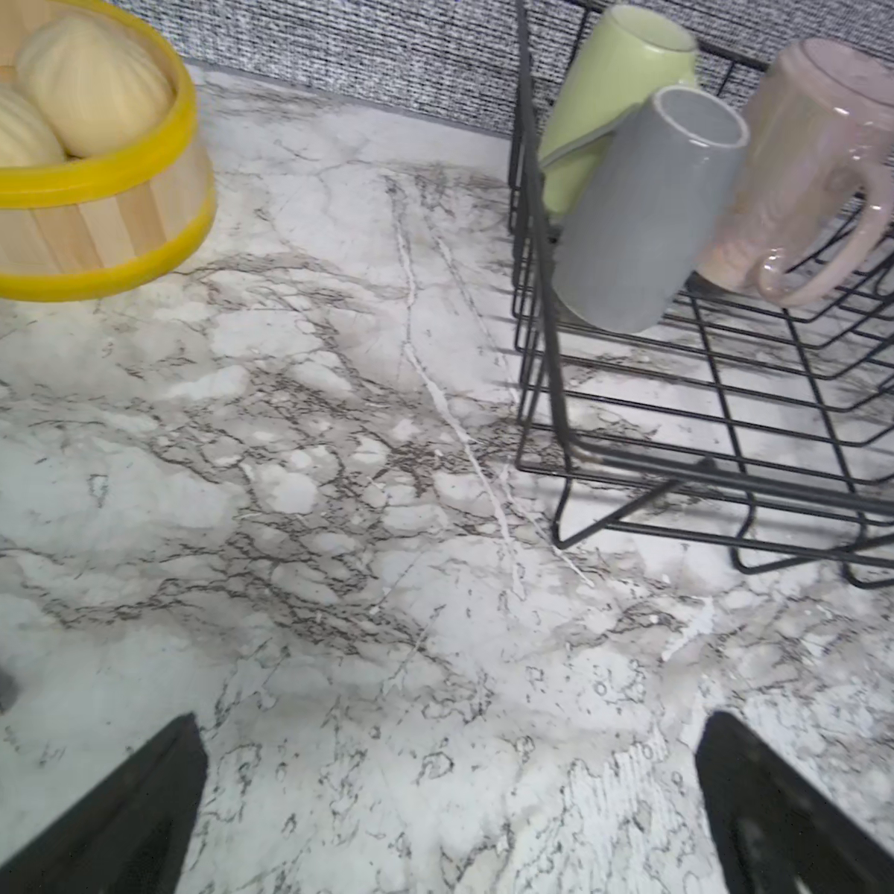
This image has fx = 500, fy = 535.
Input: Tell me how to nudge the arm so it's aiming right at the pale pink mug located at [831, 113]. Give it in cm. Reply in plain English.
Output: 21.0cm right and 12.1cm up, roughly.
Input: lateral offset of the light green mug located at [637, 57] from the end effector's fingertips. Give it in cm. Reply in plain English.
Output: 10.7cm right to line up with the light green mug located at [637, 57].
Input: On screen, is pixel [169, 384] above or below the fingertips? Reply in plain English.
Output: In the picture, pixel [169, 384] is above the fingertips.
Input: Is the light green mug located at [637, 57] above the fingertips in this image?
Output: Yes.
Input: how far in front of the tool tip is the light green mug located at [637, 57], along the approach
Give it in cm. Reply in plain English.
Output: Around 27.3cm to go.
